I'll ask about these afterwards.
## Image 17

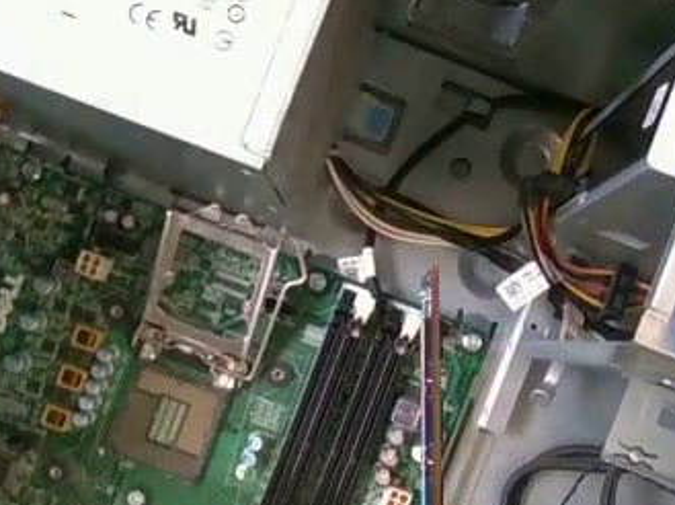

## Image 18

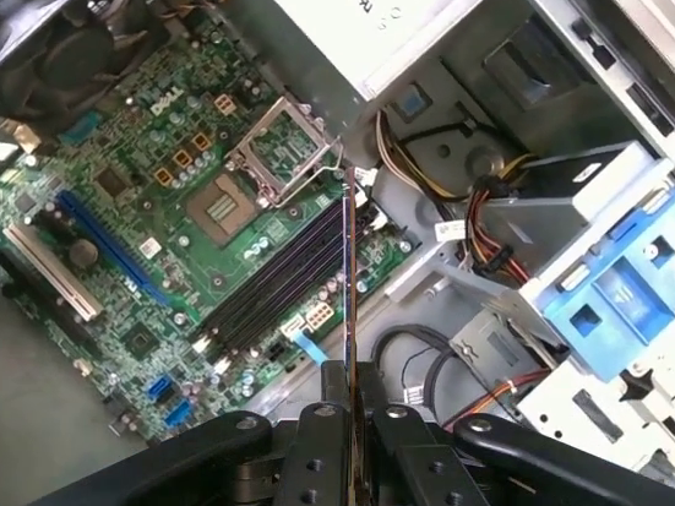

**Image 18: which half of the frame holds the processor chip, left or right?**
left

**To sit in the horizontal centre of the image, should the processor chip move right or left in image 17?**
right

